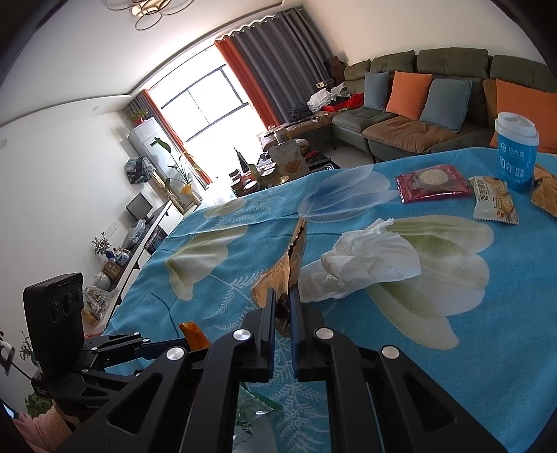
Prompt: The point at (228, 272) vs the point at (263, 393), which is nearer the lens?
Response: Should be the point at (263, 393).

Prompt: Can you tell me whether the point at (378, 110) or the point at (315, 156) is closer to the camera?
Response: Closer: the point at (315, 156)

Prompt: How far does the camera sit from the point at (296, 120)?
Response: That's 92.9 in.

